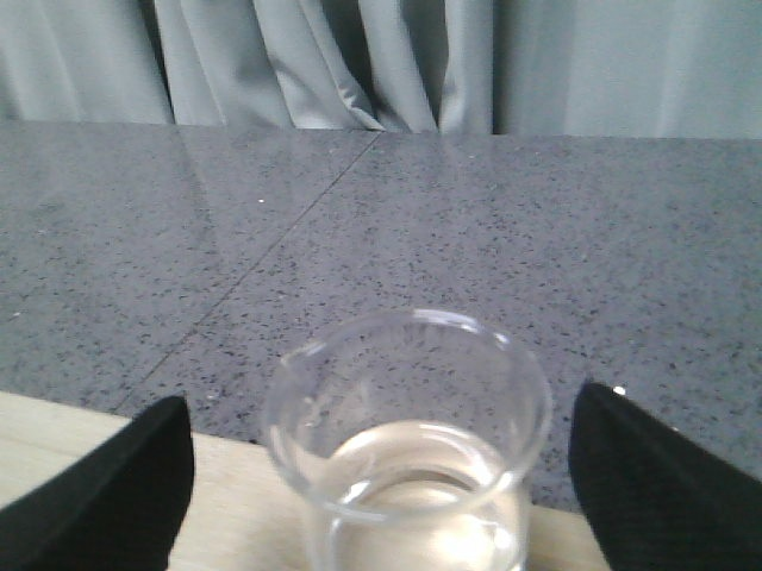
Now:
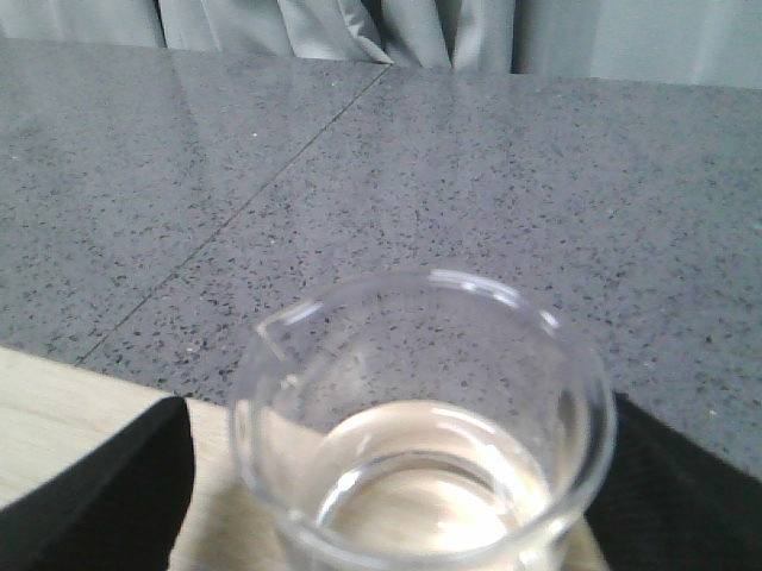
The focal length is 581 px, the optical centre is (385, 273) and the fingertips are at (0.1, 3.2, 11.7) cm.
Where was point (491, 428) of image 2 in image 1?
[466, 435]
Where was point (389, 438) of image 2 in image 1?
[389, 454]
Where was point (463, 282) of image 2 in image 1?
[440, 317]
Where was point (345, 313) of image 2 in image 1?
[349, 349]
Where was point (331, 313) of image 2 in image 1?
[337, 348]
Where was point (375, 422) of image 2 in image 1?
[377, 438]
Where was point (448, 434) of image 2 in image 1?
[435, 447]
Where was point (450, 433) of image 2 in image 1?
[436, 445]
